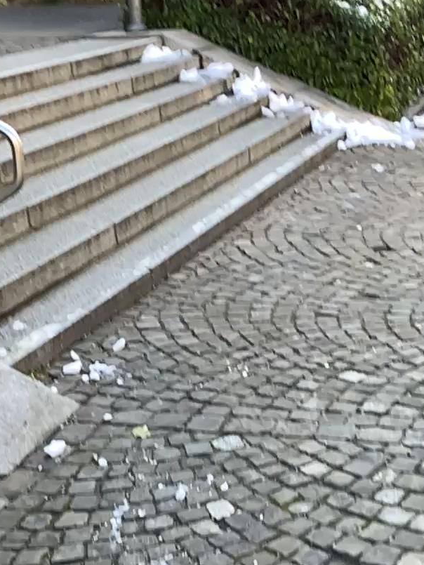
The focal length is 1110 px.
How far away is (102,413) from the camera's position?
4177 mm

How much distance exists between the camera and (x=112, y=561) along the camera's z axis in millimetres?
3139

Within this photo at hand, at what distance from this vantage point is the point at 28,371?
4.54 m

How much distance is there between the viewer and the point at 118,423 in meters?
4.08

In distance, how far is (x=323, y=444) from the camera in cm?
378

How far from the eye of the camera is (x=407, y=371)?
172 inches

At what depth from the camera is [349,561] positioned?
3038mm

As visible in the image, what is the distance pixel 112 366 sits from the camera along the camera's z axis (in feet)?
15.1
